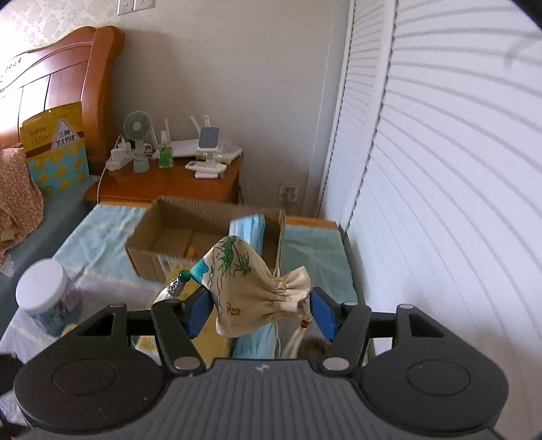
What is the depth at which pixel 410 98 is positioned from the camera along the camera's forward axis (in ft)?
0.837

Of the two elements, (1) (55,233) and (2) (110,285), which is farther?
(1) (55,233)

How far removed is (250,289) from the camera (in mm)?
130

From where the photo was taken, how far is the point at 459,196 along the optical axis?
175 millimetres

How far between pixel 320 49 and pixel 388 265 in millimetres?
801

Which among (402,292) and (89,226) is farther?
(89,226)

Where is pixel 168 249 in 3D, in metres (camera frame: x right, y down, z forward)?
(-0.160, 0.030, 0.407)

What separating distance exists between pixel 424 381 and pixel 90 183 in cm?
100.6

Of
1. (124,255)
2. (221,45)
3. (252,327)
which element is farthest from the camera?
(221,45)

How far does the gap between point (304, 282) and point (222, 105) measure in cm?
90.6

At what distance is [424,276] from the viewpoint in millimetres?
223

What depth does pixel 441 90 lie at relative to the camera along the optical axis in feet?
0.608

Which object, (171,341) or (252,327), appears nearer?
(171,341)

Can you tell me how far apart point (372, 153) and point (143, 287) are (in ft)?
1.441

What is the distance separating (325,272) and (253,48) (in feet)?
2.642

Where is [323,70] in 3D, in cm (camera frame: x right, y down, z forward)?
(21.9, -58.2, 75.6)

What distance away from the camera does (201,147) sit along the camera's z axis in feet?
2.437

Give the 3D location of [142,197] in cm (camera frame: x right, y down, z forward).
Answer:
(-34.3, -9.9, 65.8)

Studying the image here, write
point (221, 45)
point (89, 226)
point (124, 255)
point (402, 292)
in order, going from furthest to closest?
point (221, 45) > point (89, 226) > point (124, 255) > point (402, 292)

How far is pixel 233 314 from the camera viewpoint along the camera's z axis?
126 mm

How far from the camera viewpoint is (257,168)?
3.342 ft

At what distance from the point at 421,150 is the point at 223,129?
0.820 m

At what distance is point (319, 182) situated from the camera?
1.006m
